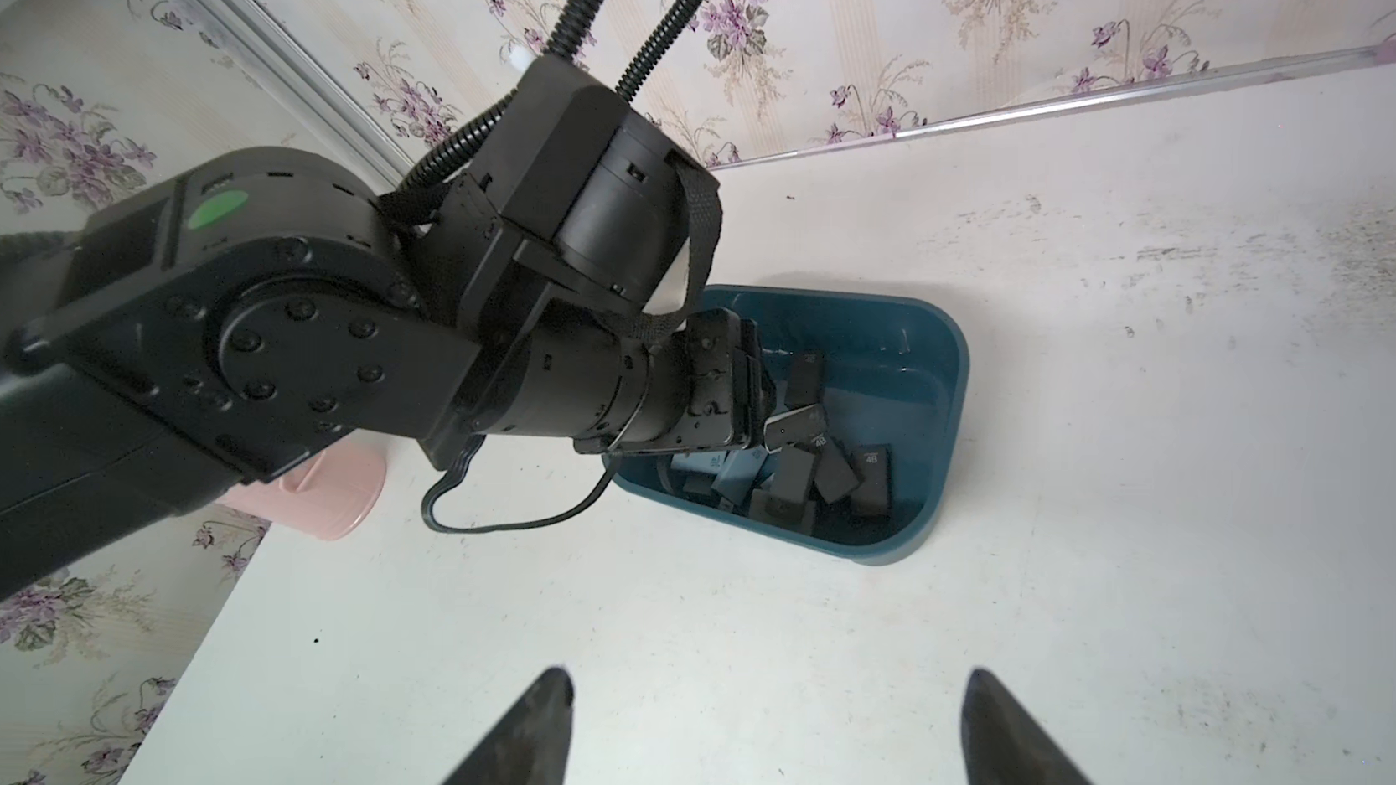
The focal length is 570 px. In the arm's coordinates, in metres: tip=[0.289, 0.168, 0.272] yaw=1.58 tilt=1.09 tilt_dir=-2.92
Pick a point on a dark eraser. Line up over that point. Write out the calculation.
Dark eraser: at (870, 499)
Going straight down, the gripper lands at: (938, 760)
Gap right in the picture ≈ -0.020 m
Gap up in the picture ≈ 0.135 m
Picture right, in the arm's axes = (cos(yaw), sin(yaw)) = (cos(1.58), sin(1.58)) = (-0.009, 1.000)
Picture up, in the arm's axes = (-sin(yaw), cos(yaw)) = (-1.000, -0.009)
Move = gap right × picture right + gap up × picture up = -0.020 × (-0.009, 1.000) + 0.135 × (-1.000, -0.009) = (-0.135, -0.021) m
Target = tip + move = (0.289, 0.168) + (-0.135, -0.021) = (0.154, 0.147) m
Length of the move = √((-0.135)² + (-0.021)²) = 0.137 m
Lined up before moving (within 0.02 m)? 0.137 ≥ 0.02, so no
